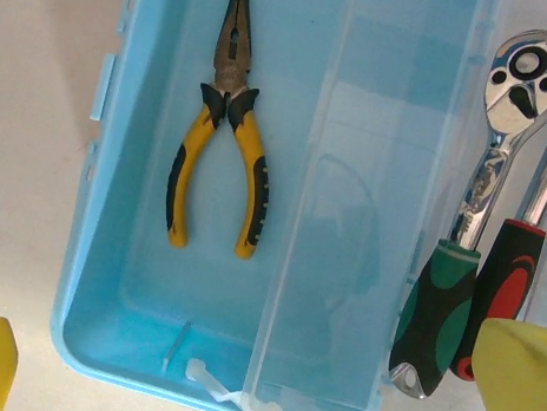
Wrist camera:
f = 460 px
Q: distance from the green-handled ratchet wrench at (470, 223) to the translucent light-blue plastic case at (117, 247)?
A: Best guess: 18 cm.
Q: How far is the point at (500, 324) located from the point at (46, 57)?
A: Just about 29 cm.
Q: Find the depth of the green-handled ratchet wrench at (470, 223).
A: It's about 19 cm away.
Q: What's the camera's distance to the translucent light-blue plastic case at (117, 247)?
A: That's 26 cm.
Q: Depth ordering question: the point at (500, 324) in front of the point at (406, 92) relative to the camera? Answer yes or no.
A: yes
